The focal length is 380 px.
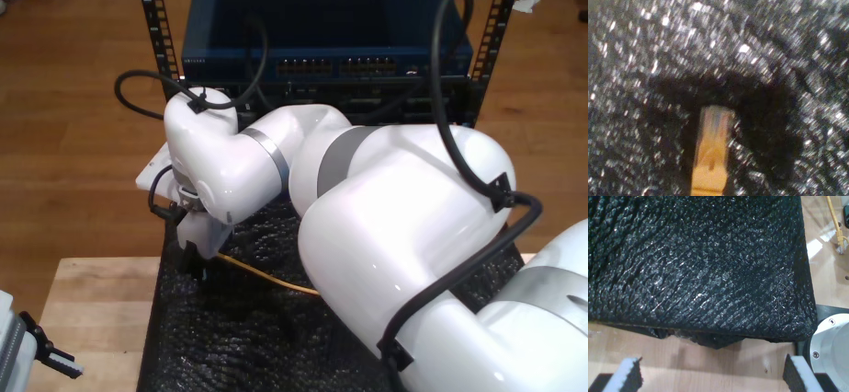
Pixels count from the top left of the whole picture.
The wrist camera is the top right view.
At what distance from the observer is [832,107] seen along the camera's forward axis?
148 millimetres

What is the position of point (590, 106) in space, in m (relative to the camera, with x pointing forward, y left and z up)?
(0.135, 0.046, -0.003)

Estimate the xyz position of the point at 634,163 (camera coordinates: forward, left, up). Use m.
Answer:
(0.142, 0.032, -0.025)

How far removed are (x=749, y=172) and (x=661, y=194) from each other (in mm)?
36

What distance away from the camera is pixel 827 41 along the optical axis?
0.142 meters

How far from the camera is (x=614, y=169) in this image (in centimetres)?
14.2

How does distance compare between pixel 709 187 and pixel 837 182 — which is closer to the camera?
pixel 709 187

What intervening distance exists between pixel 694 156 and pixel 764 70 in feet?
0.137

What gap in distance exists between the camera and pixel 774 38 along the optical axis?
0.139 metres

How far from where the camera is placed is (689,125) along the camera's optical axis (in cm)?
14.2

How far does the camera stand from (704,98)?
0.141 meters

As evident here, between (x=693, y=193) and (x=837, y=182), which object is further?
(x=837, y=182)

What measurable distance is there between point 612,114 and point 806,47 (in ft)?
0.245

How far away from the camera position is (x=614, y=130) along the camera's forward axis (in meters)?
0.138

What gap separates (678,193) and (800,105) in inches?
2.29

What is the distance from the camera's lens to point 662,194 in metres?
0.147
